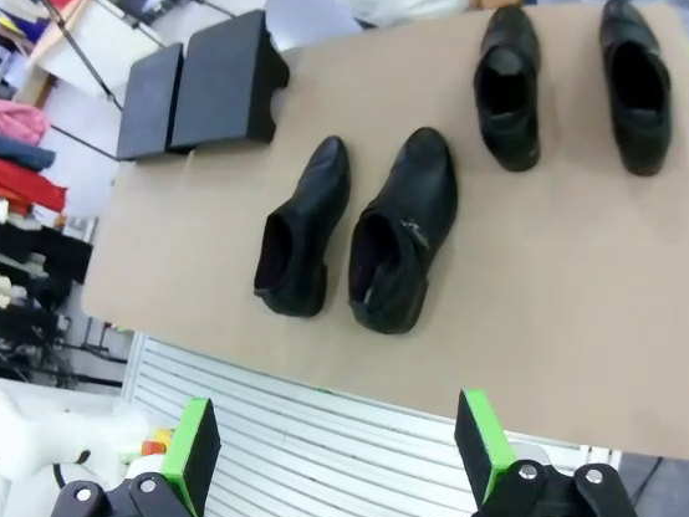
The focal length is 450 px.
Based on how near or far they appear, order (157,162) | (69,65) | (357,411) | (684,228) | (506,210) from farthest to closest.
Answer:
(69,65) → (157,162) → (357,411) → (506,210) → (684,228)

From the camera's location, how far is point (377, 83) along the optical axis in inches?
26.62

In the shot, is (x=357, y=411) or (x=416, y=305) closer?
(x=416, y=305)

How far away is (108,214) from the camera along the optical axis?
1011mm

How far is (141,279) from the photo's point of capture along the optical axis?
855 mm

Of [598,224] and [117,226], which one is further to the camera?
[117,226]

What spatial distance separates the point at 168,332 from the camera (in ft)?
2.51

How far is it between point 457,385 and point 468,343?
50 millimetres

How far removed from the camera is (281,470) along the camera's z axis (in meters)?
0.72

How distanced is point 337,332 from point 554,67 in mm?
466

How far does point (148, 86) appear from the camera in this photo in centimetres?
88.4

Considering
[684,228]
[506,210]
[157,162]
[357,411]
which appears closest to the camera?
[684,228]

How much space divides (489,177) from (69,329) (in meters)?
3.24

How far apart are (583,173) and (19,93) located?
6744 mm

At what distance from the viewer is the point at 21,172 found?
1571 mm

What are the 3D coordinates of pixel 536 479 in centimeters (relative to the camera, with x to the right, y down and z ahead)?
(4.7, 5.2, 9.2)

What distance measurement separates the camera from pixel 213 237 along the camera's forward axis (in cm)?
77.0

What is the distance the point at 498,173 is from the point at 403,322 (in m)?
0.22

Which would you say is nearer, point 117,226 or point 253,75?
point 253,75

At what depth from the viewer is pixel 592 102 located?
490mm

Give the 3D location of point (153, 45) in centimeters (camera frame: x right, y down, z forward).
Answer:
(-142.3, -162.5, 293.3)

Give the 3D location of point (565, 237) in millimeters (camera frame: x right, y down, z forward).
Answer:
(251, -25, 471)

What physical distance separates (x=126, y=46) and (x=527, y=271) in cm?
339.9
